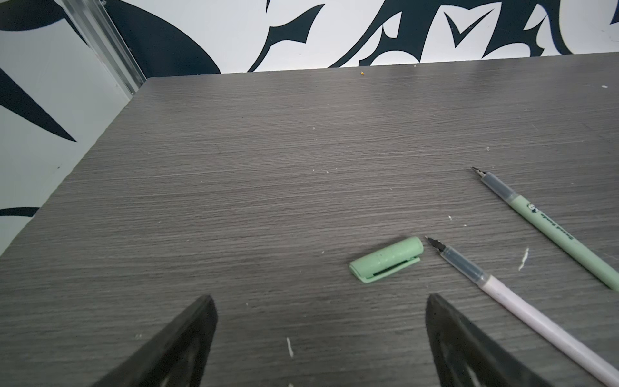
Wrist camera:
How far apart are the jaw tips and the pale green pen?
20.7cm

